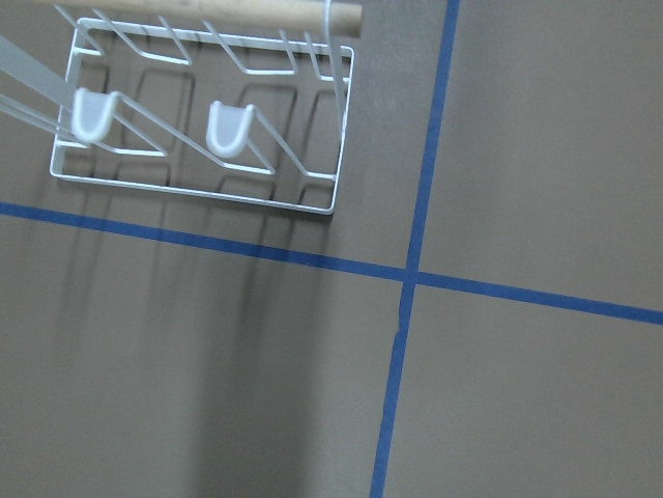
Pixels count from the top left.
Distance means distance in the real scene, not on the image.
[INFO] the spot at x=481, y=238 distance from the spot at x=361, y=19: 21 centimeters.
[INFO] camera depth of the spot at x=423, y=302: 37 centimeters.
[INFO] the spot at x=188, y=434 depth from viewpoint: 37 centimeters.
